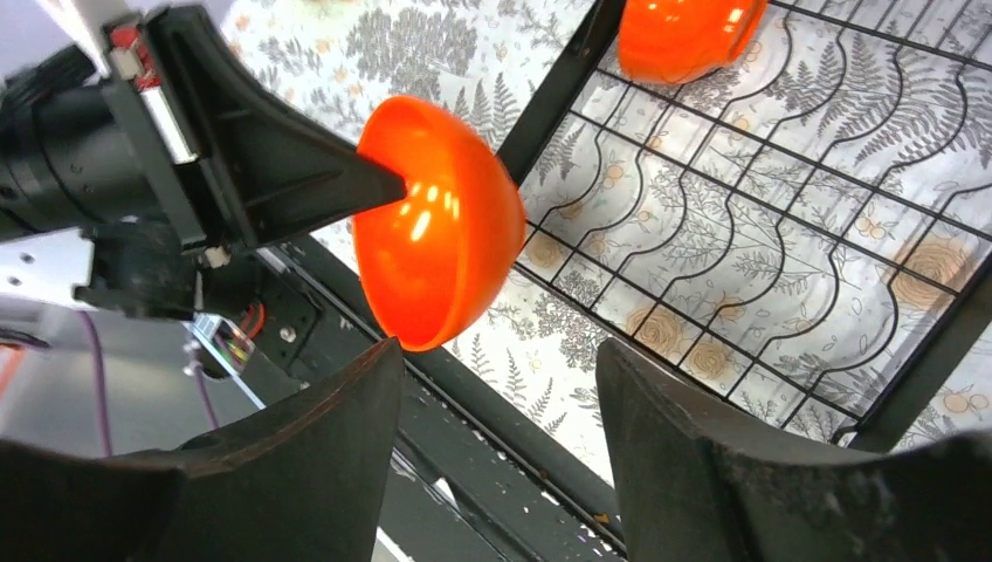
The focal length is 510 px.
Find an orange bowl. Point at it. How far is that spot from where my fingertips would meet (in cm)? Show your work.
Where the fingertips would meet: pixel (498, 349), depth ~ 14.9 cm
Orange bowl: pixel (439, 240), depth ~ 26.0 cm
Forward = object depth - fingertip depth = 26.0 - 14.9 = 11.1 cm
Right of the fingertips ~ -3.1 cm
Down from the fingertips ~ -4.2 cm
Straight-line distance = sqrt(forward**2 + right**2 + down**2) = sqrt(11.1**2 + (-3.1)**2 + (-4.2)**2) = 12.3 cm
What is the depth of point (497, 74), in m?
0.447
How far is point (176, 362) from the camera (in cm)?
55.0
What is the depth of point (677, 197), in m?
0.375
